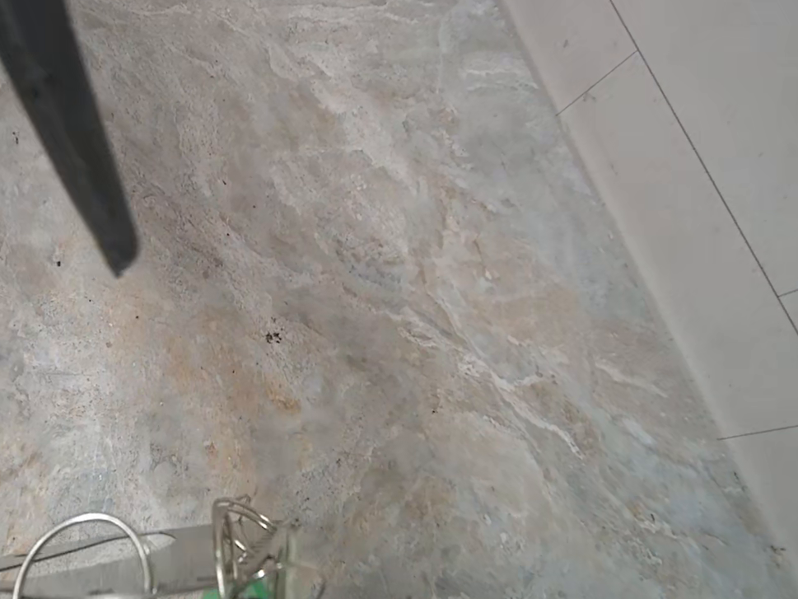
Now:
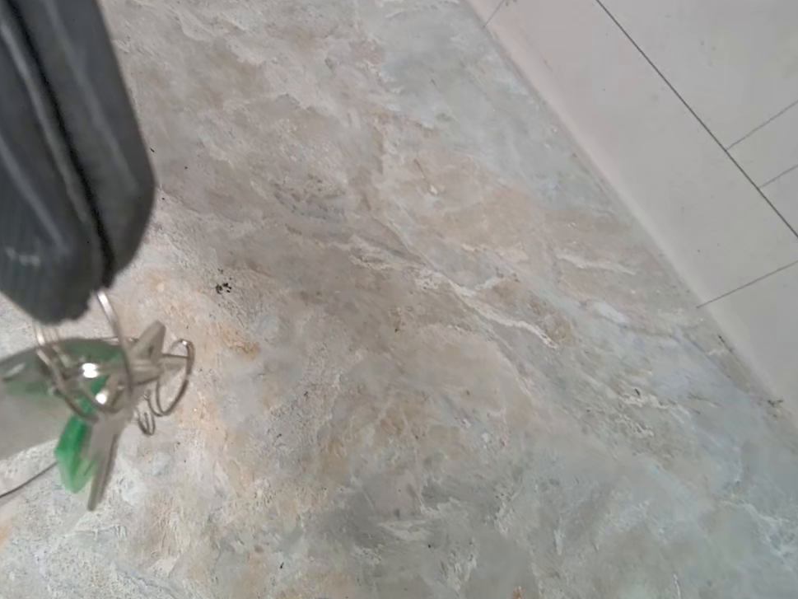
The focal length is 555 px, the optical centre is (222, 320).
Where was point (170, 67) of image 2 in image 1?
[253, 99]
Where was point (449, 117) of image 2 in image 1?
[512, 203]
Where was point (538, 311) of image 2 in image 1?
[570, 417]
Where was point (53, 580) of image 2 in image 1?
out of view
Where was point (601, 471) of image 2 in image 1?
[608, 591]
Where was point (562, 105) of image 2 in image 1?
[621, 212]
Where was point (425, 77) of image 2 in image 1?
[495, 157]
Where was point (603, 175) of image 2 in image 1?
[650, 290]
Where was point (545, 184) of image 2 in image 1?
[595, 289]
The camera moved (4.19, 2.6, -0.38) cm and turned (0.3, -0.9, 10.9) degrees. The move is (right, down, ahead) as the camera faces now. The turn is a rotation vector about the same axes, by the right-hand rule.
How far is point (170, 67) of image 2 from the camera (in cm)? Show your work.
In image 1: (253, 99)
Lens distortion: small, but non-square pixels can throw off triangulation
Depth: about 44.8 cm
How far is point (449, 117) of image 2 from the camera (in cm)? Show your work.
In image 1: (512, 203)
Lens distortion: small, but non-square pixels can throw off triangulation
Depth: about 49.9 cm
